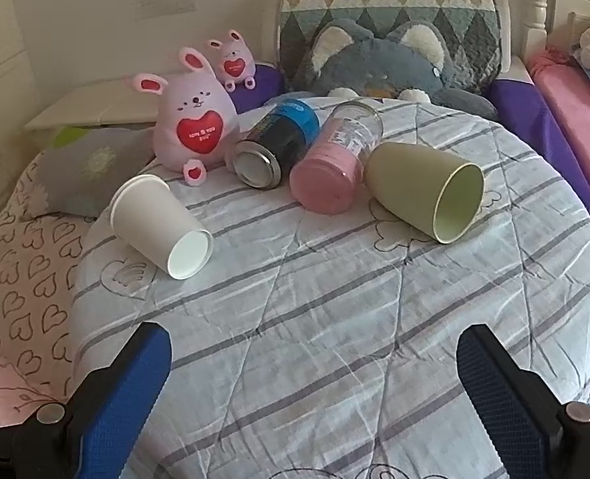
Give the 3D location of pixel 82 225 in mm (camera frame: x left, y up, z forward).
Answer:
(666, 38, 1172)

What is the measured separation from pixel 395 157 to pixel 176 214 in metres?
0.212

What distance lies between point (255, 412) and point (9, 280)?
1.134m

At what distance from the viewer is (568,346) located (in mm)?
266

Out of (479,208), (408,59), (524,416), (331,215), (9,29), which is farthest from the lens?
(9,29)

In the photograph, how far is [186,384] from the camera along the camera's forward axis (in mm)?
290

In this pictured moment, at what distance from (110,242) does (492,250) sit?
1.282ft

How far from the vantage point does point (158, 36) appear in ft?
4.855

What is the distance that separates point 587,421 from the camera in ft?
0.211

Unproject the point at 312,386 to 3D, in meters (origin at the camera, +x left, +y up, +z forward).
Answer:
(-0.012, -0.105, 0.281)

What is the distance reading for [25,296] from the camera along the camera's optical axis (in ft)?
3.206

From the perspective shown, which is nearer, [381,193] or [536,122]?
[381,193]

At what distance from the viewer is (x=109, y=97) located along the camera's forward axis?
4.934 feet

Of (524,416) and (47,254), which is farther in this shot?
(47,254)

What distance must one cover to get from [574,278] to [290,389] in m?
0.267

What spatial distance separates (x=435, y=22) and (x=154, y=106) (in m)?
0.966

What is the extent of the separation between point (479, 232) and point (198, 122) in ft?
1.098

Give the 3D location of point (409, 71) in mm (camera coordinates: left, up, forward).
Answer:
(-293, 431, 973)

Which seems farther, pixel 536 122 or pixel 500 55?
pixel 500 55

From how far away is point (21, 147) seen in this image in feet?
5.823

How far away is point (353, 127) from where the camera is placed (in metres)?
0.425

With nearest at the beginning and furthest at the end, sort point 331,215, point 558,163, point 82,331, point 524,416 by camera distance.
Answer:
point 524,416, point 82,331, point 331,215, point 558,163

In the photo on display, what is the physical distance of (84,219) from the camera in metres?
1.194
